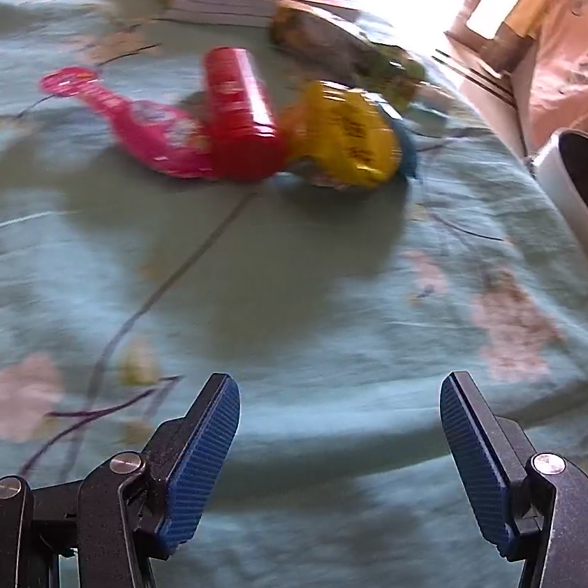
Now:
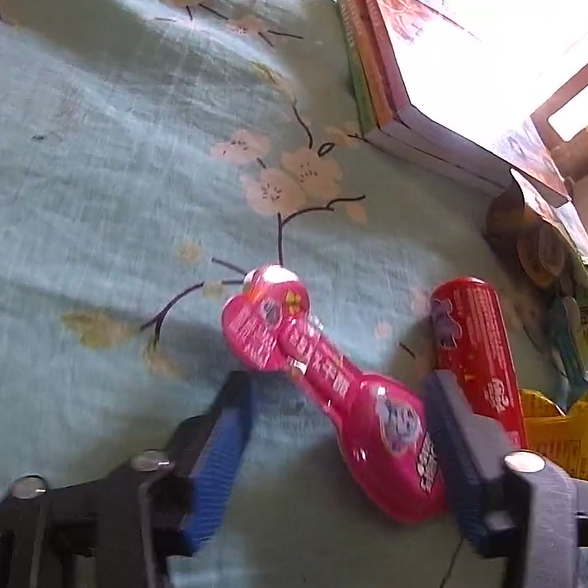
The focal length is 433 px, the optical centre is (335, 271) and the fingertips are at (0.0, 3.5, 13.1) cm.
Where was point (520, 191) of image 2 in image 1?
[288, 9]
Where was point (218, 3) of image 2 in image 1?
out of view
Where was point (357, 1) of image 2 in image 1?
out of view
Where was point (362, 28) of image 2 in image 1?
out of view
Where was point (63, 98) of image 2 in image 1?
out of view
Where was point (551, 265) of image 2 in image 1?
[323, 42]
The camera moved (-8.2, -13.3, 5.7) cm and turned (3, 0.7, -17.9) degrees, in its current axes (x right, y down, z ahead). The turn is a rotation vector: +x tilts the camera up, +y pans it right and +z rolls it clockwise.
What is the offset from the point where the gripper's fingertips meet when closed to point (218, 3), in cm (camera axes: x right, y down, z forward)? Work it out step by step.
Match in image 1: out of view, so can't triangulate
Depth ≈ 20.0 cm
Right of the camera ≈ -6.5 cm
Down from the camera ≈ -14.9 cm
From the fingertips = (right, down, depth) - fingertips = (-6.5, -14.9, 20.0) - (0.0, 3.5, 13.1) = (-6.5, -18.4, 6.9) cm
Is that point where the fingertips would close? no
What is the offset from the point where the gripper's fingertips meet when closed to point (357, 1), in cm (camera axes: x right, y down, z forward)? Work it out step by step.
Match in image 1: out of view, so can't triangulate
Depth ≈ 25.4 cm
Right of the camera ≈ 1.5 cm
Down from the camera ≈ -18.5 cm
From the fingertips = (right, down, depth) - fingertips = (1.5, -18.5, 25.4) - (0.0, 3.5, 13.1) = (1.5, -22.0, 12.3) cm
Is that point where the fingertips would close? no
